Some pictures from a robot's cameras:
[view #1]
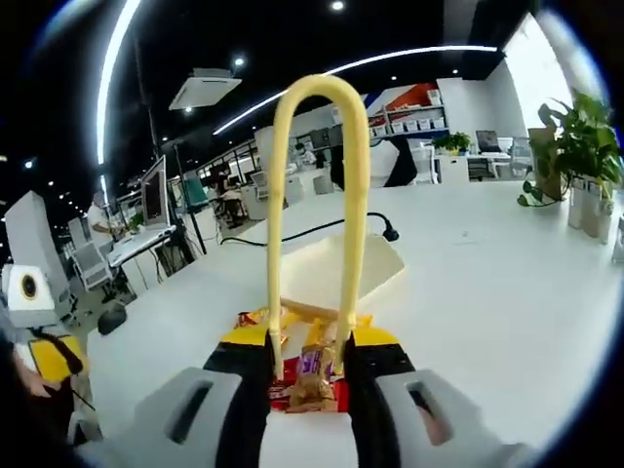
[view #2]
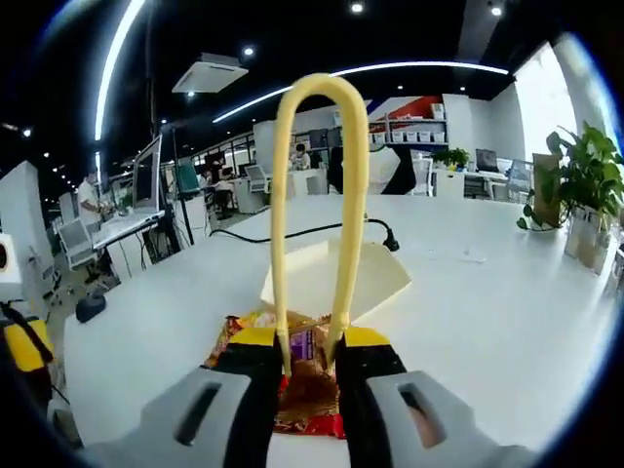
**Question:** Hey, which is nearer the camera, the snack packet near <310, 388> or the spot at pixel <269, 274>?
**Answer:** The snack packet near <310, 388>.

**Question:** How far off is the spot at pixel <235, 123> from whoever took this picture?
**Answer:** 4.87 m.

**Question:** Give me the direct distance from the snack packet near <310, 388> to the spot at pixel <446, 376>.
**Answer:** 0.14 m.

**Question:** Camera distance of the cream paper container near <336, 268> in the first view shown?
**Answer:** 0.35 m.

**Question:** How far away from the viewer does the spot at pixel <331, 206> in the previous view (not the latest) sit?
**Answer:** 0.81 m.

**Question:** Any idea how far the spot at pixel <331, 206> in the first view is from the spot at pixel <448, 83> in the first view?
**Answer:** 4.73 m.

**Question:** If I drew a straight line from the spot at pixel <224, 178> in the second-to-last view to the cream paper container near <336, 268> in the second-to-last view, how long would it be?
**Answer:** 4.83 m.

